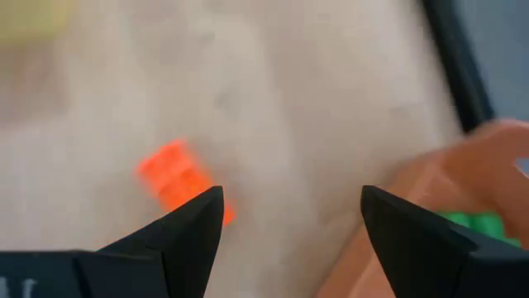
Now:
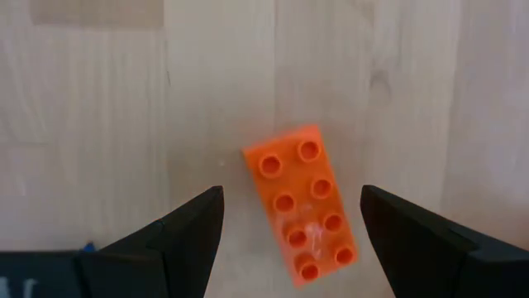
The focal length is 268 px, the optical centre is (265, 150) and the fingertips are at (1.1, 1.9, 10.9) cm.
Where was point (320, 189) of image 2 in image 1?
[188, 175]
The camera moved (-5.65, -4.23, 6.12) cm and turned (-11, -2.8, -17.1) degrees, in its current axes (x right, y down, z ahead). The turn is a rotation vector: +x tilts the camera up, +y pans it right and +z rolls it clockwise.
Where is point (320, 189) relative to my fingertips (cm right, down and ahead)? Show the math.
Same point in image 1: (188, 175)
Lens distortion: small
With the camera's turn undone = (188, 175) rotated by (11, 2.8, 17.1) degrees = (205, 102)
Disparity in x = 205 − 320 = -115 px
Pixels from centre = 205 − 265 = -60 px
Depth = (focal length × move right − pixels from centre × move ahead) ÷ disparity = (268 × (-5.65) − (-60) × 6.12) ÷ (-115) = (-1514.2 − (-367.2)) ÷ (-115) = -1147 ÷ (-115) = 10.0 cm
Right of the camera = (x − centre x) × depth ÷ focal length = (320 − 265) × 10.0 ÷ 268 = 2.1 cm
Down from the camera = (y − centre y) × depth ÷ focal length = (189 − 150) × 10.0 ÷ 268 = 1.5 cm
From the fingertips = (right, down, depth) − fingertips = (2.1, 1.5, 10.0) − (1.1, 1.9, 10.9) = (1.0, -0.4, -0.9) cm
Between the fingers? yes
